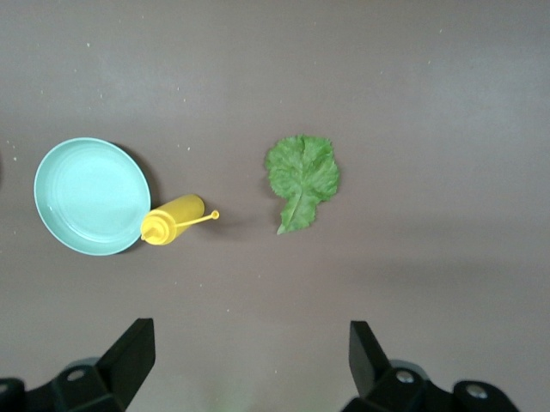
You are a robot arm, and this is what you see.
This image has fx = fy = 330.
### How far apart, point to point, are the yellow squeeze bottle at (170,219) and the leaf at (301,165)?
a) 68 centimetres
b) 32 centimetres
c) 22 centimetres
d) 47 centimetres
c

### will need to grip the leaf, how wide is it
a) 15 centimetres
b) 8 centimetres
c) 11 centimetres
c

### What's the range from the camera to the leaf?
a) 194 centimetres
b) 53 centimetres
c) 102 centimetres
b

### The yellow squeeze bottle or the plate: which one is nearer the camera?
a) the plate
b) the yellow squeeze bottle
b

